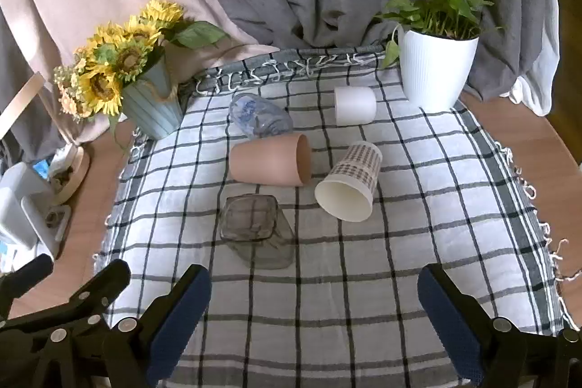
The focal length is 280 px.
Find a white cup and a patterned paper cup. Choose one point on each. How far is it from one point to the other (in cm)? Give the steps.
White cup: at (353, 105), depth ≈ 41.7 cm
Patterned paper cup: at (351, 179), depth ≈ 31.6 cm
Difference across the image ≈ 12.1 cm
Depth difference = 41.7 − 31.6 = 10.1 cm
Total distance = √(difference across the image² + depth difference²) = √(12.1² + 10.1²) = 15.8 cm
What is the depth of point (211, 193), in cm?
41.8
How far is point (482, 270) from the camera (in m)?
0.29
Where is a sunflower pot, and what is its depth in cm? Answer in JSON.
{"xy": [149, 102], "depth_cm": 44.5}
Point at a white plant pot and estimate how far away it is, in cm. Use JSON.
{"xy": [437, 70], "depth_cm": 38.1}
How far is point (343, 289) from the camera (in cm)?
30.9
